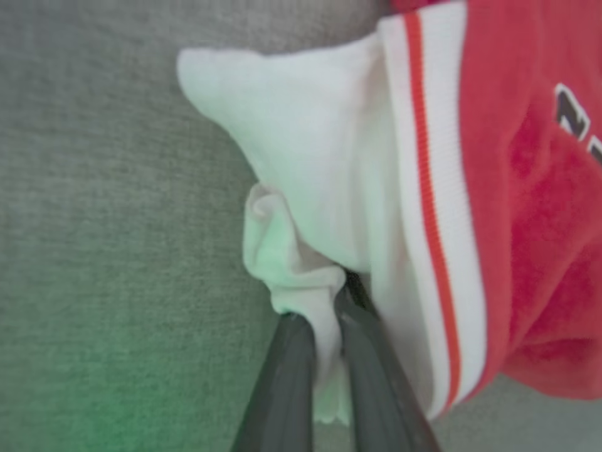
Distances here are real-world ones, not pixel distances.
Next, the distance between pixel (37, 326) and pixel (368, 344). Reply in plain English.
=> Looks like 6.9 cm.
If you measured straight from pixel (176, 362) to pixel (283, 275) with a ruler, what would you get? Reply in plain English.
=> Straight line: 3.4 cm.
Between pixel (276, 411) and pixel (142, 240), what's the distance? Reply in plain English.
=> Best guess: 4.6 cm.
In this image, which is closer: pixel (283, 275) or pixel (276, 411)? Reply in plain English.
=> Looks like pixel (276, 411).
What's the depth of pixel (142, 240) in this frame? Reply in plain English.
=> Around 7.1 cm.
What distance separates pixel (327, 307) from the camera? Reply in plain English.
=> Looks like 7.7 cm.
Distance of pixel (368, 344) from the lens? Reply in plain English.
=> The depth is 6.7 cm.
